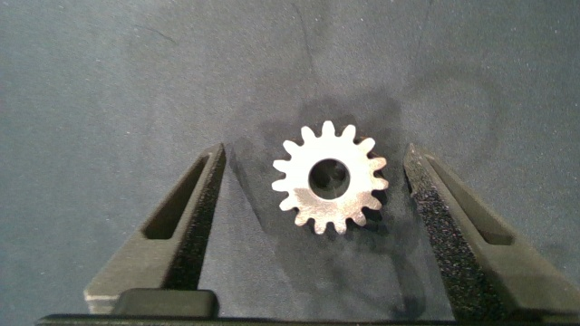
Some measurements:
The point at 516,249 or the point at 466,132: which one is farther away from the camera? The point at 466,132 is the more distant one.
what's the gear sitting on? a dark grey flat surface
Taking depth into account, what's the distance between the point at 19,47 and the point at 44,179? Best guess: 2.6 inches.
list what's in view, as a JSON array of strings ["metal gear", "left gripper finger", "right gripper finger", "dark grey surface"]
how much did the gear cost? Can't tell the gear's price from a photo.
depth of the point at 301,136 Its depth is about 5.3 inches.
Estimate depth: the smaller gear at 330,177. Looks like 5.1 inches.
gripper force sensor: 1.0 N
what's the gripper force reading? 1.0 N
